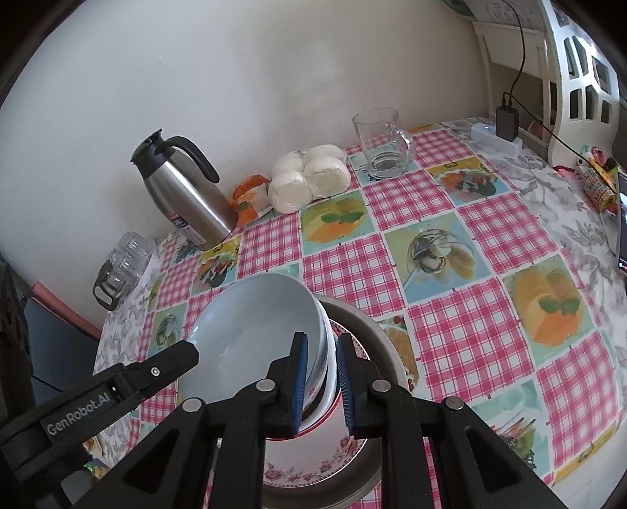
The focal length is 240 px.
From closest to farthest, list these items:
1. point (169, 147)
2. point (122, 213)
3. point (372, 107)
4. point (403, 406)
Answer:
point (403, 406)
point (169, 147)
point (372, 107)
point (122, 213)

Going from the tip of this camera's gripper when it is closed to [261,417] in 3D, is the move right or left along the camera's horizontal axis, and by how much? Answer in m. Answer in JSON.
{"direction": "left", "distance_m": 0.018}

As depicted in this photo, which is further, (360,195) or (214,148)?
(214,148)

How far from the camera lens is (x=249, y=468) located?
3.9 cm

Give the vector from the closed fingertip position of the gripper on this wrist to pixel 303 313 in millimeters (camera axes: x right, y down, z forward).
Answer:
(-9, -15, 6)

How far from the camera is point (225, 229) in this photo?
47.5cm

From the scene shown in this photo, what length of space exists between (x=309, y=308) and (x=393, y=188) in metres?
0.316

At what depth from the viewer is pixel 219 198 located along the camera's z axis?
1.492ft

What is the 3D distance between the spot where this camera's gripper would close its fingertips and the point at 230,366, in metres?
0.066

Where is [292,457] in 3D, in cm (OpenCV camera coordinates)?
(-2.3, 16.8, 17.6)

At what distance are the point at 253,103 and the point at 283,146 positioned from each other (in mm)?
135

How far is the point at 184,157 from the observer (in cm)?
37.3

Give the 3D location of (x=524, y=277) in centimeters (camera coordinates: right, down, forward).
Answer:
(24.7, 0.2, 20.9)

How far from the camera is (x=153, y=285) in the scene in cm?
50.9

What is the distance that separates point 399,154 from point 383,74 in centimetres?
25.6

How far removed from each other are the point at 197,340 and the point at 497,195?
0.418 m

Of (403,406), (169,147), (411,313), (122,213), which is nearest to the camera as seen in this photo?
(403,406)

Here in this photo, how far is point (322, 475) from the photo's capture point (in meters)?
0.146

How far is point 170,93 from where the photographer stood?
35.2 cm

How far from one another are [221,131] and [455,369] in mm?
629

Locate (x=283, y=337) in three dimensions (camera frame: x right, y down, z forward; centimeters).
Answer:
(-2.1, 3.8, 14.3)

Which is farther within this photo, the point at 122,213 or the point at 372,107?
the point at 122,213

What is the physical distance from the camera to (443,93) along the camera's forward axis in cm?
40.8

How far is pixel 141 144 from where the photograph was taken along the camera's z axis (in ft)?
1.001

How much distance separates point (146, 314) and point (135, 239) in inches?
10.14

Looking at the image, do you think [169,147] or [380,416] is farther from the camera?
[169,147]

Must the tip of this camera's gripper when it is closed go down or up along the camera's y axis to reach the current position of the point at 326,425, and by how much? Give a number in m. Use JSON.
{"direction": "down", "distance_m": 0.100}
